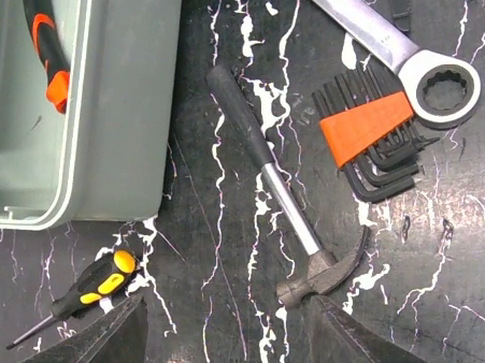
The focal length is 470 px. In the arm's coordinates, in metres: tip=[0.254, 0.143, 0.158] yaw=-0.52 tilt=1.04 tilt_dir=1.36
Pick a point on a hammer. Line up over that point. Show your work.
Hammer: pixel (327, 271)
Where the gripper would land: (338, 298)
Gap right in the image ≈ -0.002 m
Gap up in the image ≈ 0.015 m
Image right, in the arm's axes = (cos(yaw), sin(yaw)) = (cos(-0.52), sin(-0.52)) = (0.868, -0.497)
Image up, in the arm's axes = (-sin(yaw), cos(yaw)) = (0.497, 0.868)
Move = gap right × image right + gap up × image up = -0.002 × (0.868, -0.497) + 0.015 × (0.497, 0.868) = (0.006, 0.014) m
Target = tip + move = (0.254, 0.143) + (0.006, 0.014) = (0.260, 0.157) m
Length of the move = √(0.006² + 0.014²) = 0.015 m
Lined up before the move (within 0.02 m)? 0.015 < 0.02, so yes
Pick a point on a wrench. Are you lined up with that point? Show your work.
Wrench: pixel (423, 67)
Where the gripper would land: (338, 298)
Gap right in the image ≈ 0.055 m
Gap up in the image ≈ 0.126 m
Image right, in the arm's axes = (cos(yaw), sin(yaw)) = (cos(-0.52), sin(-0.52)) = (0.868, -0.497)
Image up, in the arm's axes = (-sin(yaw), cos(yaw)) = (0.497, 0.868)
Move = gap right × image right + gap up × image up = 0.055 × (0.868, -0.497) + 0.126 × (0.497, 0.868) = (0.110, 0.082) m
Target = tip + move = (0.254, 0.143) + (0.110, 0.082) = (0.364, 0.225) m
Length of the move = √(0.110² + 0.082²) = 0.137 m
Lined up (within 0.02 m)? 0.137 ≥ 0.02, so no
